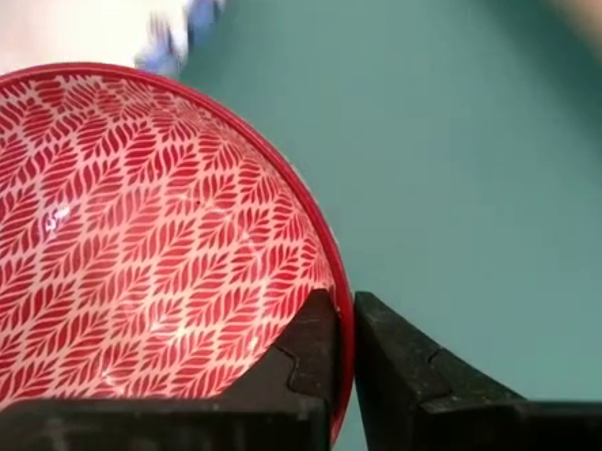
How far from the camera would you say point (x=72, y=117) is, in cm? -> About 10.9 centimetres
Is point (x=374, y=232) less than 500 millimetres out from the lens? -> Yep
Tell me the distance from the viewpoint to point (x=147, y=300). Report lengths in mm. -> About 124 millimetres
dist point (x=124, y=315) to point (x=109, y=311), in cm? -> About 0.4 centimetres
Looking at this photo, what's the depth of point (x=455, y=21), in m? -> About 0.266 metres
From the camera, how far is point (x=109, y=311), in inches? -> About 4.9 inches
